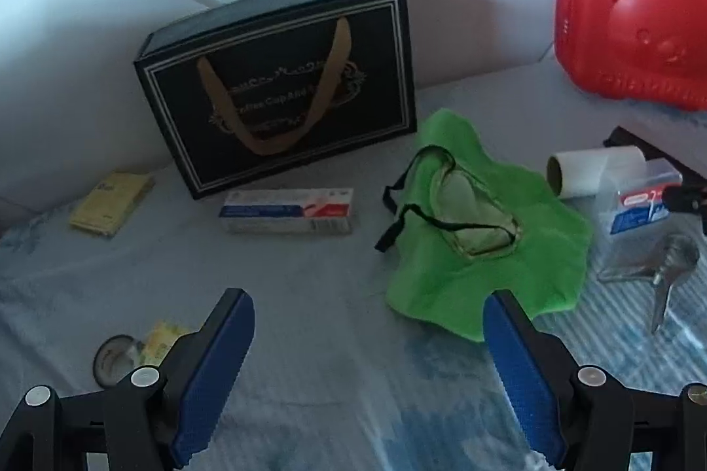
More than 8.6 cm wide: is that true of the toothpaste box located at (x=248, y=211)? Reply YES or NO.
NO
